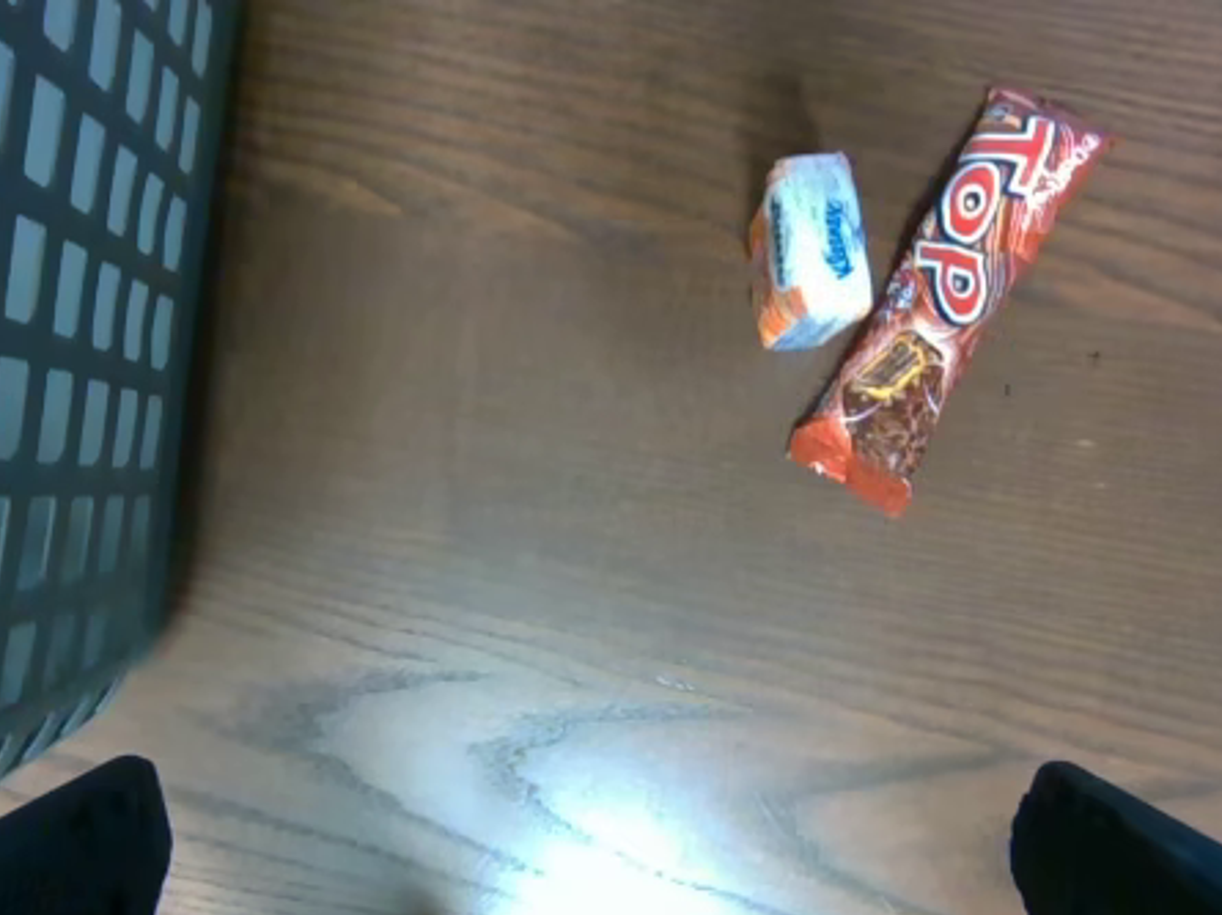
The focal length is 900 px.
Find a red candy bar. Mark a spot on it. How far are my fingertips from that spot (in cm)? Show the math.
Where the fingertips would meet: pixel (575, 812), depth ≈ 9.5 cm
Red candy bar: pixel (1031, 152), depth ≈ 33.9 cm
Ahead = object depth - fingertip depth = 33.9 - 9.5 = 24.4 cm
Right of the fingertips ≈ 17.2 cm
Down from the fingertips ≈ -16.6 cm
Total distance = sqrt(ahead^2 + right^2 + down^2) = sqrt(24.4^2 + 17.2^2 + (-16.6)^2) = 34.2 cm
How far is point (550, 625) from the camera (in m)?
0.364
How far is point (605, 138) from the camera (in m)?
0.366
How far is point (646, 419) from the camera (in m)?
0.364
